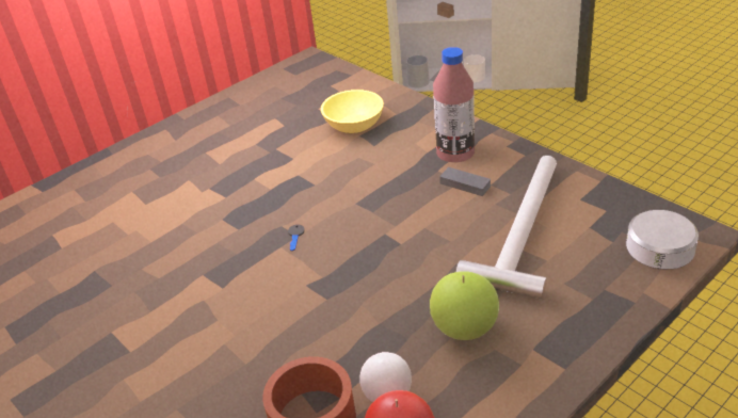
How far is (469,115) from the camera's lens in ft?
3.83

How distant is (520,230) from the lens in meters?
1.03

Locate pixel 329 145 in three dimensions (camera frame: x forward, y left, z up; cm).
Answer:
(128.2, 6.5, 10.4)

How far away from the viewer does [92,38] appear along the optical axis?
1.24 m

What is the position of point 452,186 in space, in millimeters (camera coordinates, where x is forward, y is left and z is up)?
(1161, -124, 34)

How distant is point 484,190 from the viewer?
3.738 feet

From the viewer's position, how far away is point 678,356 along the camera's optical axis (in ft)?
6.56

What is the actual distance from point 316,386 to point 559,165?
52.5 cm

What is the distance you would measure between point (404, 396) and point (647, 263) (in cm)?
39.0

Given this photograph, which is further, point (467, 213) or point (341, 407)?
point (467, 213)

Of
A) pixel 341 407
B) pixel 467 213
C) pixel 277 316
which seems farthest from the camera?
pixel 467 213

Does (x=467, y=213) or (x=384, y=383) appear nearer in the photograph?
(x=384, y=383)

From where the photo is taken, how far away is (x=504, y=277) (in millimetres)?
970

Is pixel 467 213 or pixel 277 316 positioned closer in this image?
pixel 277 316

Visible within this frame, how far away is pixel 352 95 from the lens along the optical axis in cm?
134.1

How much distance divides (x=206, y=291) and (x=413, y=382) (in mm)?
316

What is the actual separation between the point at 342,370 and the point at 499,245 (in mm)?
313

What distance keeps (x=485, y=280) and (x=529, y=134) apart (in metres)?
2.02

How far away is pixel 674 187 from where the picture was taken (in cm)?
253.1

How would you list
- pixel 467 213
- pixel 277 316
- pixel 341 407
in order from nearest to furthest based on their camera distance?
pixel 341 407
pixel 277 316
pixel 467 213

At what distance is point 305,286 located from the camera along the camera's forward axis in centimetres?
102.8

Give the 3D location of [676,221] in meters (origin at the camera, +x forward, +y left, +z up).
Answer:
(1.005, -0.396, -0.016)

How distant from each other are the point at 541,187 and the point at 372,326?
329 mm
